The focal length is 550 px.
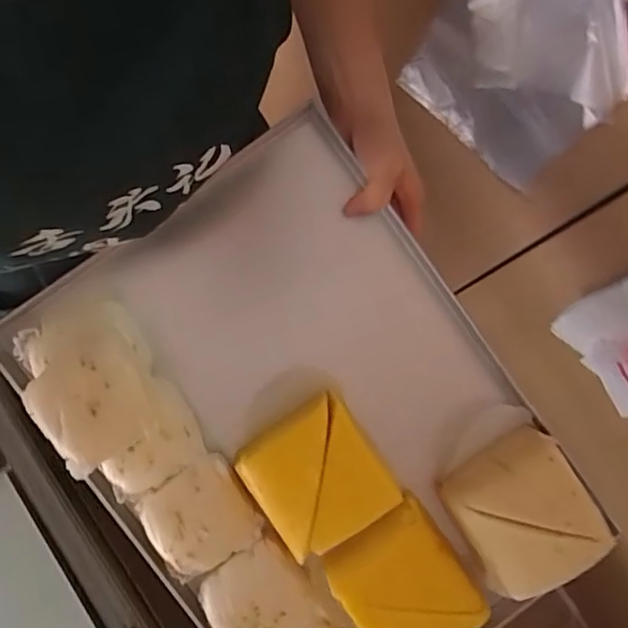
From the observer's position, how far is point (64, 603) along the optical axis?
0.797 meters

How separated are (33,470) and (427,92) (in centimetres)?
78.2

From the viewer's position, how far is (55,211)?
0.978ft

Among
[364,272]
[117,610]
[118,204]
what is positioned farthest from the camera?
[117,610]

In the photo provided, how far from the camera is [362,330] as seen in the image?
0.564 m

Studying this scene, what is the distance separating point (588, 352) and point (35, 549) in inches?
31.24

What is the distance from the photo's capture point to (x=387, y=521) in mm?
451

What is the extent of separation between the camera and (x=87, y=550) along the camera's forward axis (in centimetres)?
85.4

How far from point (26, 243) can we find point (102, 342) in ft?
0.392

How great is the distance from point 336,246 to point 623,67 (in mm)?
288

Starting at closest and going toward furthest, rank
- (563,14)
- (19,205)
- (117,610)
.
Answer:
1. (19,205)
2. (563,14)
3. (117,610)

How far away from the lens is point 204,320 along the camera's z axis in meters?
0.632

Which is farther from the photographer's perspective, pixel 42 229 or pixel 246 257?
pixel 246 257

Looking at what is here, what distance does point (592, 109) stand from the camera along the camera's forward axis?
439 mm

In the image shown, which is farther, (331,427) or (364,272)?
(364,272)

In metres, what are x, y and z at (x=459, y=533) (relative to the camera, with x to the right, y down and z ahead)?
(0.129, 0.194, 0.502)

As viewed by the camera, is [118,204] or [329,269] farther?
[329,269]

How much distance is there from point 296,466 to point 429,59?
42.5 centimetres

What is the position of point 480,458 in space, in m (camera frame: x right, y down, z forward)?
(0.141, 0.122, 0.477)

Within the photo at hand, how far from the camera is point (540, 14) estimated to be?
44.1cm

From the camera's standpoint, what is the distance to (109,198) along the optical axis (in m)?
0.319

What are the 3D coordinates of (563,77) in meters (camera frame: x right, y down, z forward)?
(0.203, -0.193, 0.447)
